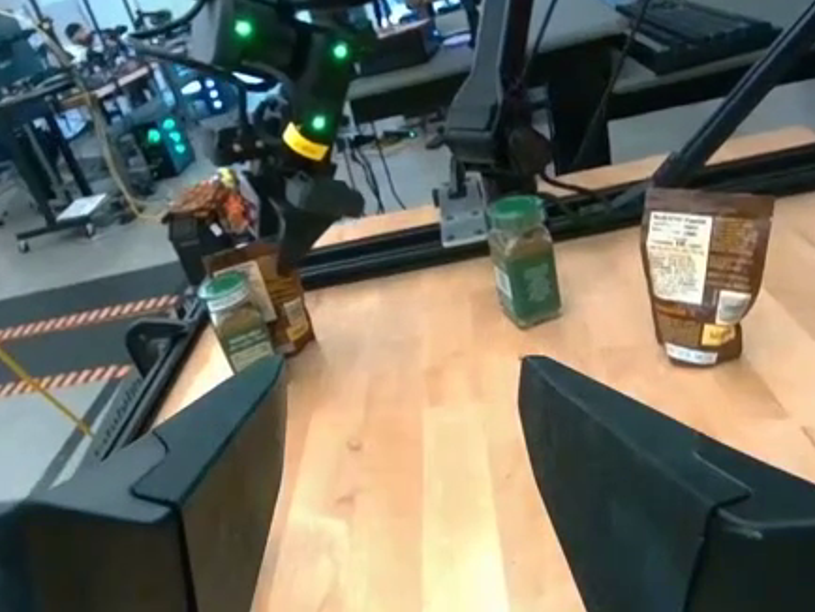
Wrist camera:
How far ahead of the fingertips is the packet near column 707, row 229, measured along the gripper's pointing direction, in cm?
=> 29.8 centimeters from the fingertips.
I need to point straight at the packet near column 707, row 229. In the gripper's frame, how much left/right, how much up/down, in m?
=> Shift 0.228 meters right and 0.049 meters down.
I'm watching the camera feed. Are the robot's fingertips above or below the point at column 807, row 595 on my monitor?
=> The robot's fingertips appear above the point at column 807, row 595 in the shot.
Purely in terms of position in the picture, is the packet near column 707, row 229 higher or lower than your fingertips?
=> The packet near column 707, row 229 is higher in the picture.
